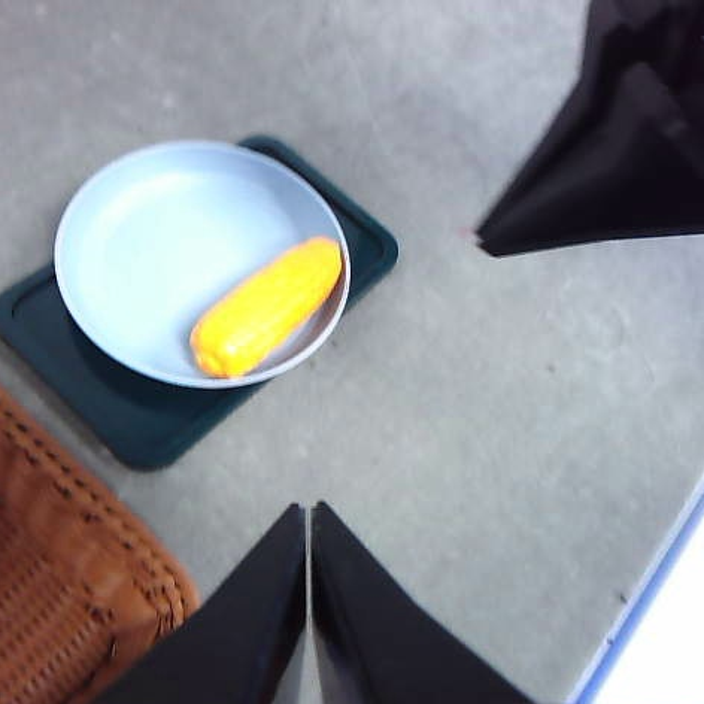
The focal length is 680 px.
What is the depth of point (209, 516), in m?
0.426
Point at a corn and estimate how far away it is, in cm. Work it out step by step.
Pixel: (266, 306)
Edges: (246, 279), (292, 334)
Size in pixels = √((292 − 246)² + (334 − 279)²) = 72 px
Actual size ≈ 5.1 cm
Depth = focal length × actual size / size in pixels = 680 × 5.1 / 72 = 48.2 cm
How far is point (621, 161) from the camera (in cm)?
21.4
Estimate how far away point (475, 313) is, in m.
0.539
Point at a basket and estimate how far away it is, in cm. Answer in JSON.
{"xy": [46, 598], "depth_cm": 37.7}
